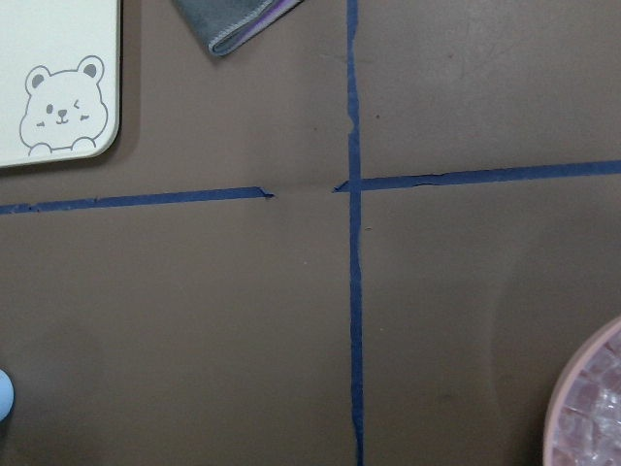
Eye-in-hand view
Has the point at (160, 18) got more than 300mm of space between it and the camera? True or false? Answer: True
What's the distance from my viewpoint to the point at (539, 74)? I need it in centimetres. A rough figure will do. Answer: I'd estimate 35cm.
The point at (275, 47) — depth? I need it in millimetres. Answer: I'd say 411mm.
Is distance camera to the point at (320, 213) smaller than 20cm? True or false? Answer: False
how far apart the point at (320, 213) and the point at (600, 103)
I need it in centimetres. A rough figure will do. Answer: That's roughly 23cm.
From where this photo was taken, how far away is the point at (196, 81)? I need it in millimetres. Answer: The camera is 430mm from the point at (196, 81).
